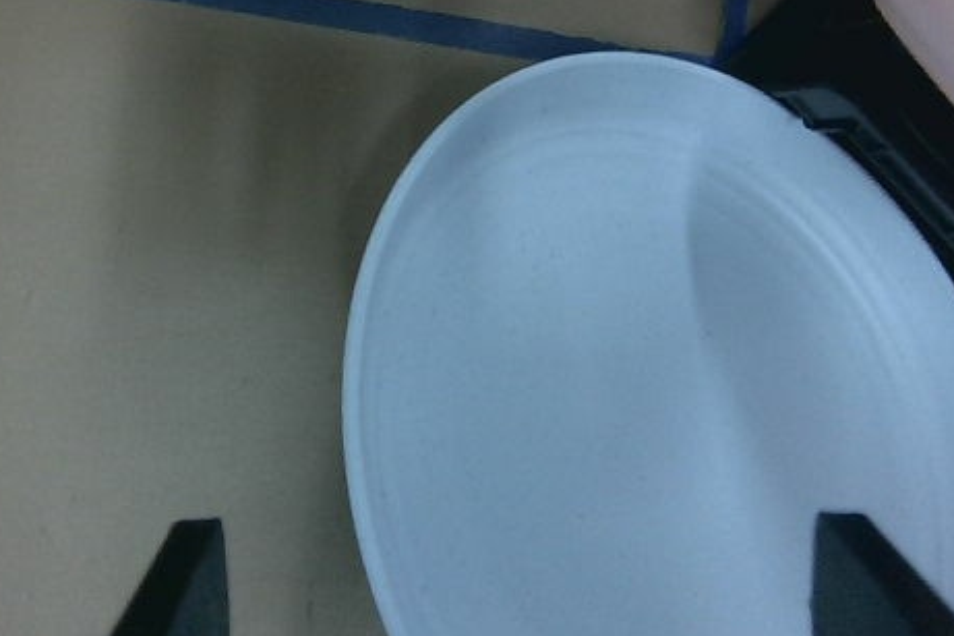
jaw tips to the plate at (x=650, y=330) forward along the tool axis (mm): 108
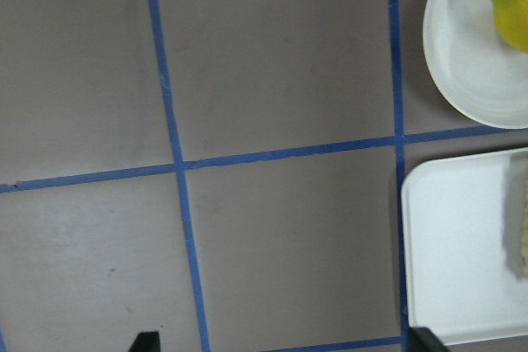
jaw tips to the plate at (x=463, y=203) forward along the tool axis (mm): 293
